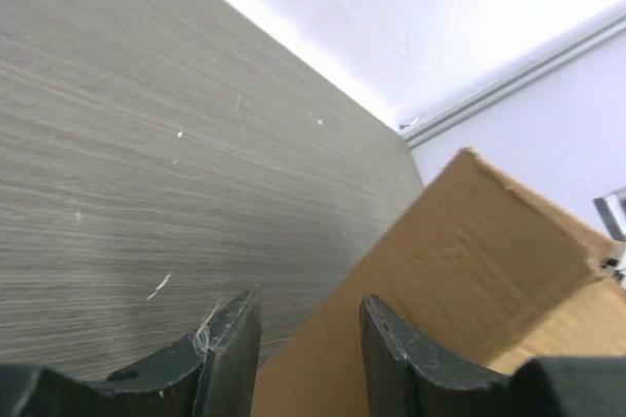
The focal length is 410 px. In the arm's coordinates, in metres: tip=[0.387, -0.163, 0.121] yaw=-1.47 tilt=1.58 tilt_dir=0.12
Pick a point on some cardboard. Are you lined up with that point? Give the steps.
Cardboard: at (483, 264)
Going straight down, the gripper lands at: (136, 371)
Gap right in the image ≈ 0.016 m
Gap up in the image ≈ -0.005 m, after correcting for the viewing angle (in raw pixels, the point is above the landing spot)
Image right, in the arm's axes = (cos(yaw), sin(yaw)) = (cos(-1.47), sin(-1.47)) = (0.101, -0.995)
Image up, in the arm's axes = (-sin(yaw), cos(yaw)) = (0.995, 0.101)
Move = gap right × image right + gap up × image up = 0.016 × (0.101, -0.995) + (-0.005) × (0.995, 0.101) = (-0.003, -0.016) m
New position = tip + move = (0.387, -0.163) + (-0.003, -0.016) = (0.384, -0.179) m
Length of the move = √((-0.003)² + (-0.016)²) = 0.016 m
Lined up (within 0.02 m)? 0.016 < 0.02, so yes
